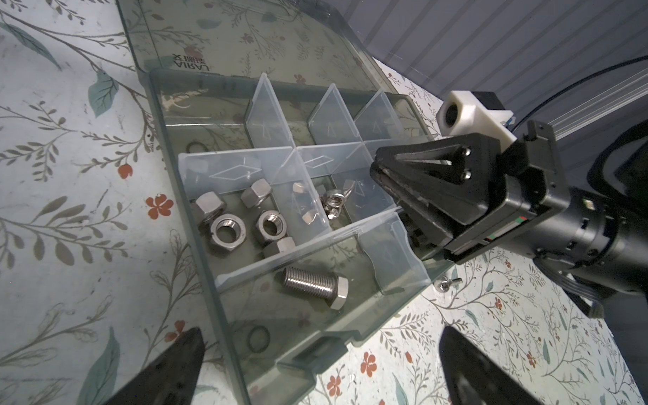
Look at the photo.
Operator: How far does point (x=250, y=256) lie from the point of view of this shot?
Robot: 18 centimetres.
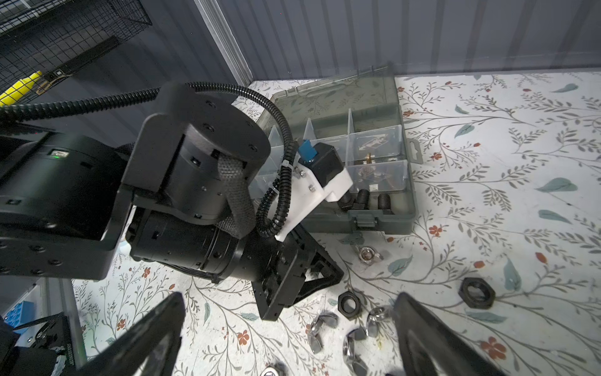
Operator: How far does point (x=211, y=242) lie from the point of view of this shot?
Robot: 15 centimetres.
